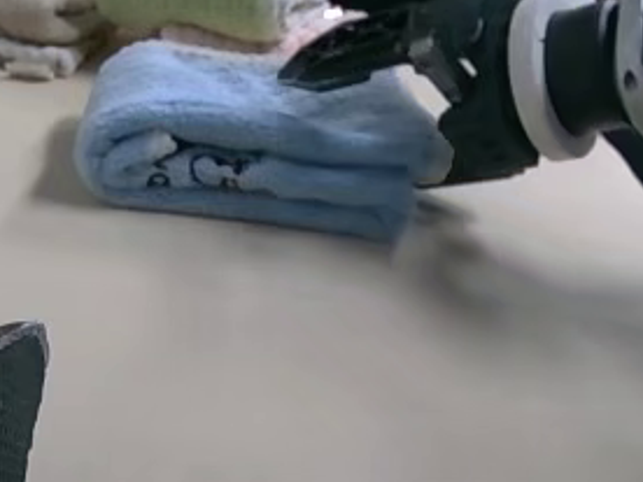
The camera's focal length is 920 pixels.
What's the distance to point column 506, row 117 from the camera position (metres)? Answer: I'd say 0.357 metres.
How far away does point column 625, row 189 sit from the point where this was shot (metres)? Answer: Roughly 0.501 metres from the viewpoint.
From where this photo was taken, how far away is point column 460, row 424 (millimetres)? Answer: It's roughly 259 millimetres from the lens.
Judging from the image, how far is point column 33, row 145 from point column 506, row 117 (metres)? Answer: approx 0.211 metres
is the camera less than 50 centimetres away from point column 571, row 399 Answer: Yes
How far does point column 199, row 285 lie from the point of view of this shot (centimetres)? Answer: About 31.3 centimetres.
